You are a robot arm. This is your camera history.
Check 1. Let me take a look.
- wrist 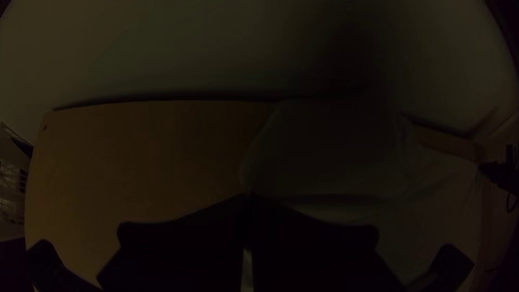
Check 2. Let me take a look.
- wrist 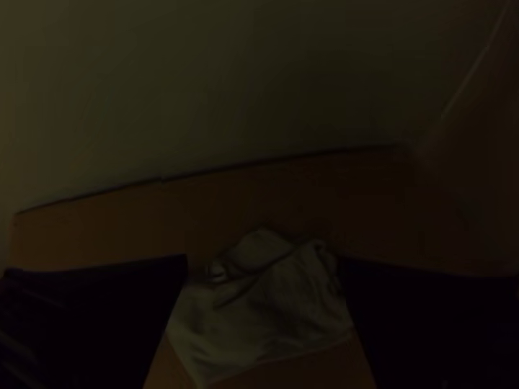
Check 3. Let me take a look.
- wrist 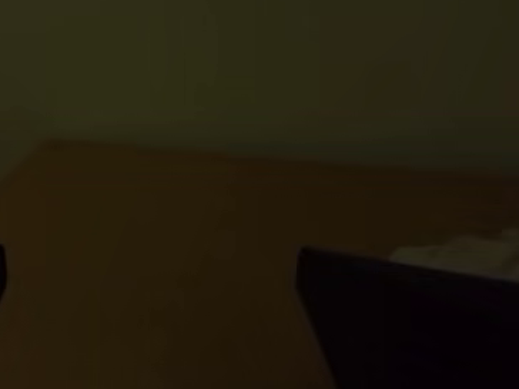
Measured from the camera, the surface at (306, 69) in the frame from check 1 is 15.9 centimetres away.
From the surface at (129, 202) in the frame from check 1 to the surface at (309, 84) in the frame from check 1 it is 19.6 centimetres.
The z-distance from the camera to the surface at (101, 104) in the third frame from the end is 16.0 centimetres.
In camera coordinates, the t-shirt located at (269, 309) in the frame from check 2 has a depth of 38.3 centimetres.
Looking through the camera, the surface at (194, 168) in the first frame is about 14.3 centimetres away.
